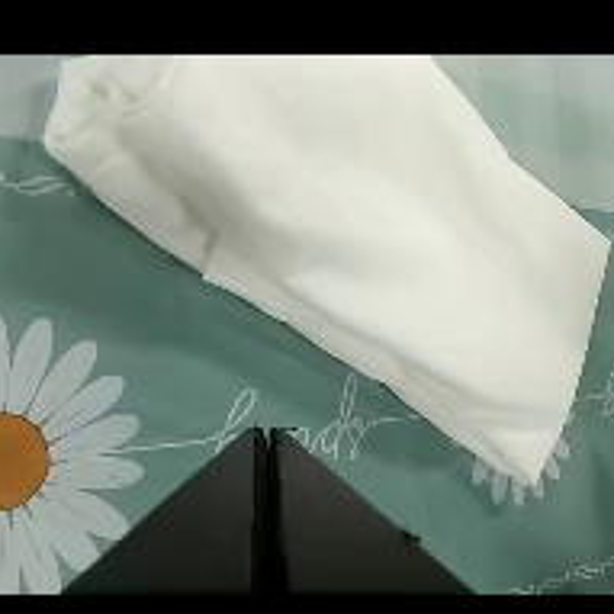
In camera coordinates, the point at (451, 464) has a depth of 45 centimetres.
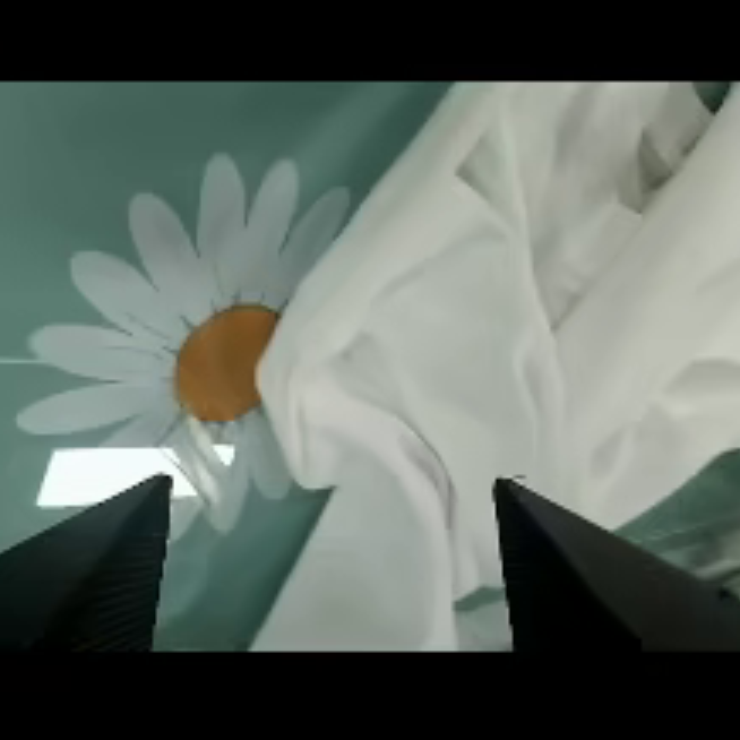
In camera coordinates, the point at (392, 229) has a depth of 26 centimetres.
